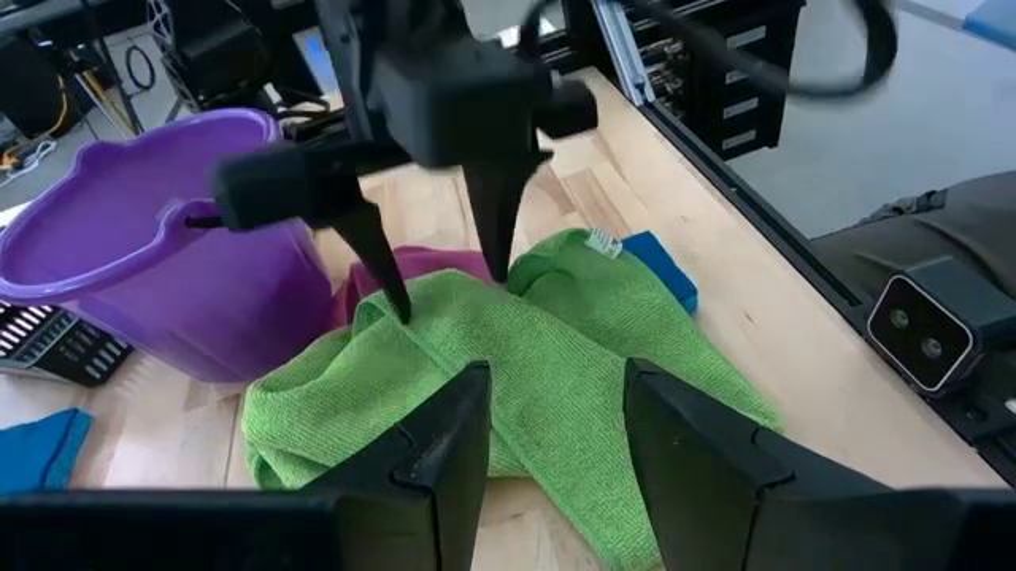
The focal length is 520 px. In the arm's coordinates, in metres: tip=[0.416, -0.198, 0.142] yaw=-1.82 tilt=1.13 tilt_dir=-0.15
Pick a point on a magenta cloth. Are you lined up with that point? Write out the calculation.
Magenta cloth: at (416, 257)
Where the gripper would land, going straight down: below the picture
Error right in the picture: about -0.109 m
Error up in the picture: about 0.205 m
Picture right, in the arm's axes = (cos(yaw), sin(yaw)) = (cos(-1.82), sin(-1.82)) = (-0.247, -0.969)
Picture up, in the arm's axes = (-sin(yaw), cos(yaw)) = (0.969, -0.247)
Move = error right * picture right + error up * picture up = -0.109 * (-0.247, -0.969) + 0.205 * (0.969, -0.247) = (0.226, 0.055) m
Target = tip + move = (0.416, -0.198) + (0.226, 0.055) = (0.642, -0.143) m
Distance to move = sqrt(0.226^2 + 0.055^2) = 0.233 m
Lined up (within 0.02 m)? 0.233 >= 0.02, so no
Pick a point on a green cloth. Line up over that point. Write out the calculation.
Green cloth: at (508, 381)
Where the gripper would land, going straight down: below the picture
Error right in the picture: about -0.041 m
Error up in the picture: about 0.089 m
Picture right, in the arm's axes = (cos(yaw), sin(yaw)) = (cos(-1.82), sin(-1.82)) = (-0.247, -0.969)
Picture up, in the arm's axes = (-sin(yaw), cos(yaw)) = (0.969, -0.247)
Move = error right * picture right + error up * picture up = -0.041 * (-0.247, -0.969) + 0.089 * (0.969, -0.247) = (0.096, 0.018) m
Target = tip + move = (0.416, -0.198) + (0.096, 0.018) = (0.512, -0.180) m
Distance to move = sqrt(0.096^2 + 0.018^2) = 0.098 m
Already lined up (within 0.02 m)? 0.098 >= 0.02, so no
